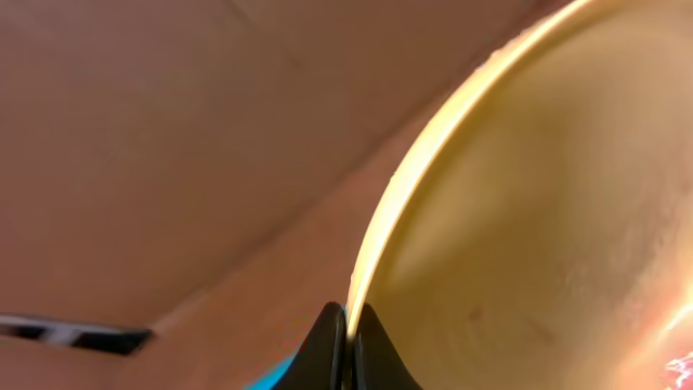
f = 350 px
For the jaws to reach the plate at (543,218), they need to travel 0.060 meters to the right, 0.019 meters up and 0.022 meters forward.
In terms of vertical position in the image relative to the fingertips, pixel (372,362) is further down.
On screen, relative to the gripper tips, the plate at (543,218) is higher.
